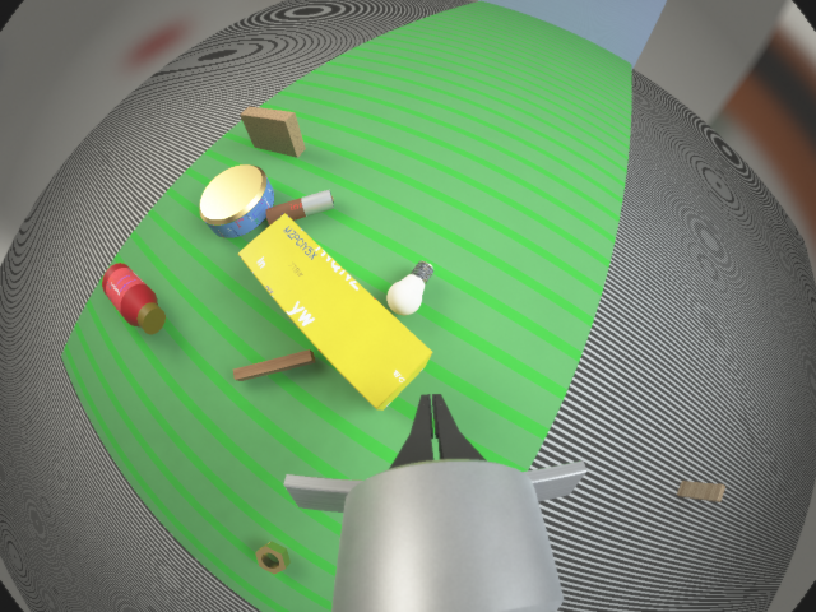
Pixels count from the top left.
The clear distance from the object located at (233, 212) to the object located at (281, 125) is 5.0cm.
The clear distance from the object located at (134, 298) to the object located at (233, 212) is 9.4cm.
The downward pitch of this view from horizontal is 70°.
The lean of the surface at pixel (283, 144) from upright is 0°.
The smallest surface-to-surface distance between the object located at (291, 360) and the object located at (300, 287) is 0.8cm.
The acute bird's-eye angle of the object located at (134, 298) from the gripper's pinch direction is 28°.
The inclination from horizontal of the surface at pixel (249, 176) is 0°.
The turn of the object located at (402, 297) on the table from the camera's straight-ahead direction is 29°.
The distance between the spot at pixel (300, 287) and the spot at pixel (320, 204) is 12.6cm.
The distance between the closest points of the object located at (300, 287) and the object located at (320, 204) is 4.1cm.
